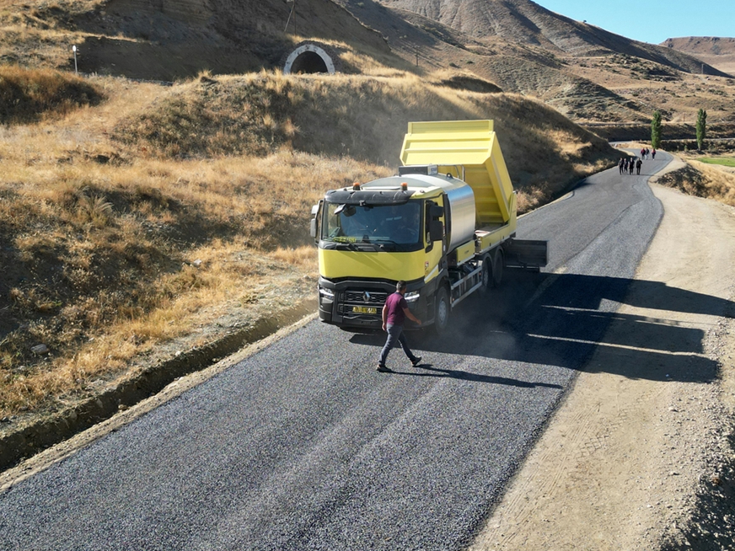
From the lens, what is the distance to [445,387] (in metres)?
10.0

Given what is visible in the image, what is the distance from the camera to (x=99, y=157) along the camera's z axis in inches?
855

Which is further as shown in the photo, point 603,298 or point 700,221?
point 700,221

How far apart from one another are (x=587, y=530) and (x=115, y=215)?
14724mm

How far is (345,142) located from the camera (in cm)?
3458

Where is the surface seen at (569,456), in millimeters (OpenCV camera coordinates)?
(2667, 2384, 8064)

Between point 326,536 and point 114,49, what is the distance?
4572cm

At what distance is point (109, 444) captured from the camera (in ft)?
27.5

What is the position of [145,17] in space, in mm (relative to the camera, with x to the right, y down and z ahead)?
(-19332, -22496, 50222)

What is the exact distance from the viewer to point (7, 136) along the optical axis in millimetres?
22909

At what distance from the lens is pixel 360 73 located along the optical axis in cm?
5204

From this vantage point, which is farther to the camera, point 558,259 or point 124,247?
point 558,259

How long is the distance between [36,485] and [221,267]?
919 centimetres

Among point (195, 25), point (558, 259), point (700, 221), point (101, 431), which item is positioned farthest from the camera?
point (195, 25)

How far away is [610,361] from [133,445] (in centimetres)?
830

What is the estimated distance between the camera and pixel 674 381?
10.3m

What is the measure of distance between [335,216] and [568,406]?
5.49 meters

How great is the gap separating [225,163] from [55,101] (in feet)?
35.6

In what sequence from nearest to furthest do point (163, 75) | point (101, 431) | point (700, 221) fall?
point (101, 431), point (700, 221), point (163, 75)

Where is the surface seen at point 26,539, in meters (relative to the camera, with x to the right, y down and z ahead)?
(-3.71, 2.87, 6.48)

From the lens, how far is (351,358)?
11.3 m

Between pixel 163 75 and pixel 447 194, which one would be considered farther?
pixel 163 75

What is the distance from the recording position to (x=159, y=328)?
39.9 feet
